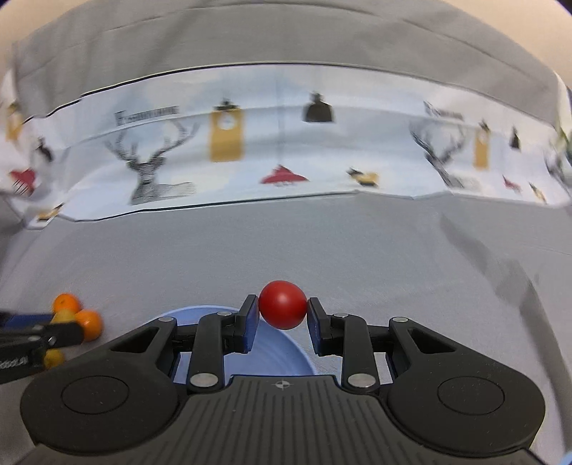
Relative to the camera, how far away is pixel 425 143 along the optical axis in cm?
51.0

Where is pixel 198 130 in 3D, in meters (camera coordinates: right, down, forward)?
(-0.158, -0.206, 0.455)

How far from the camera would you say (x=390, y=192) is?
43.9 centimetres

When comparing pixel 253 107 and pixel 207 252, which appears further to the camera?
pixel 253 107

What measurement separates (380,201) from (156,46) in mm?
494

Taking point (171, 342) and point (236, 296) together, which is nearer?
point (171, 342)

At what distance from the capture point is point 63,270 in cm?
29.6

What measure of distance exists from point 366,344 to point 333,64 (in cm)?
50.6

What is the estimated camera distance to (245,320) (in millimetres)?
105

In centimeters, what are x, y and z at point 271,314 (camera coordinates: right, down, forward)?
(-0.6, 4.0, 14.2)

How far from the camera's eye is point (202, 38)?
368 mm

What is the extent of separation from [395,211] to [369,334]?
360 mm

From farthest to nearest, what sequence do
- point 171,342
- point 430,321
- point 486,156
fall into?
point 486,156
point 430,321
point 171,342

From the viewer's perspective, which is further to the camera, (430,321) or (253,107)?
(253,107)

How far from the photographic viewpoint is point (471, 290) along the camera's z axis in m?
0.294

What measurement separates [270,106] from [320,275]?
12.85 inches

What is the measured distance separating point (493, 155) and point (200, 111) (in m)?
0.733

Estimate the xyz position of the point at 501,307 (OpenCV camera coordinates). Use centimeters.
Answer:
(30.2, 9.3, 27.0)

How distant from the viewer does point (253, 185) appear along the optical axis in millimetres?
453

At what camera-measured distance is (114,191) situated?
439mm

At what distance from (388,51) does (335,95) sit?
6.21 inches

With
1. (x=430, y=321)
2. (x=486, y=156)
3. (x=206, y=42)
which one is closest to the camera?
(x=430, y=321)

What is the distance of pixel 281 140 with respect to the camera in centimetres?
47.3
